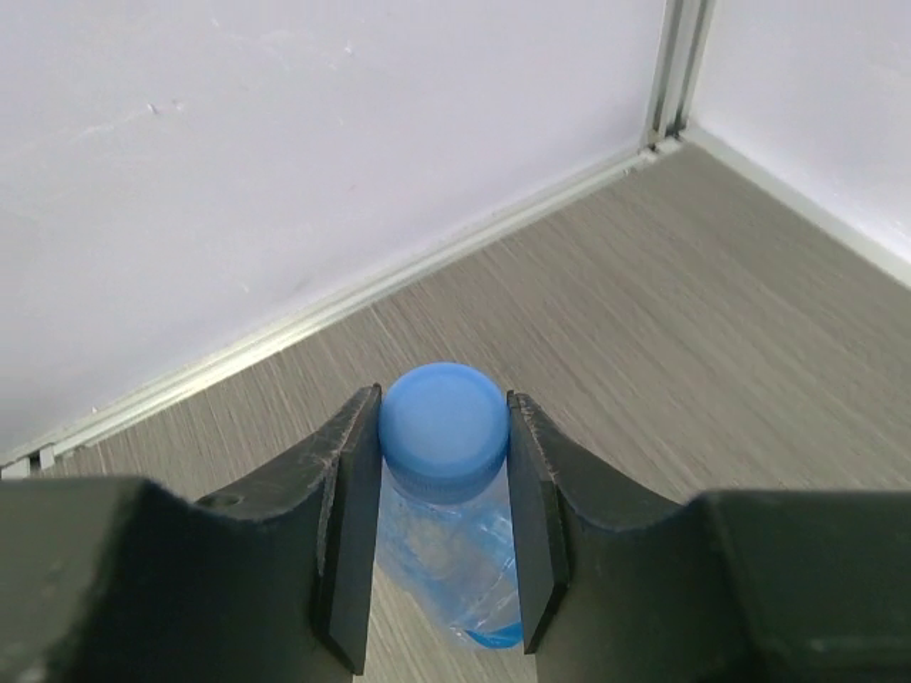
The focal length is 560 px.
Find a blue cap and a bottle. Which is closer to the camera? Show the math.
Blue cap: at (444, 413), depth ≈ 13.0 cm
Bottle: at (444, 530), depth ≈ 17.1 cm
Depths: 13.0 < 17.1
Closer: blue cap
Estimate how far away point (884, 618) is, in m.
0.03
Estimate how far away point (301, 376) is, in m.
0.42
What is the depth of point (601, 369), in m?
0.39
